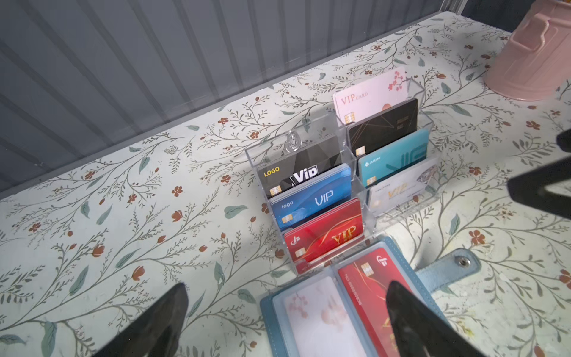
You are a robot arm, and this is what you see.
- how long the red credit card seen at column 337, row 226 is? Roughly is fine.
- 86 millimetres
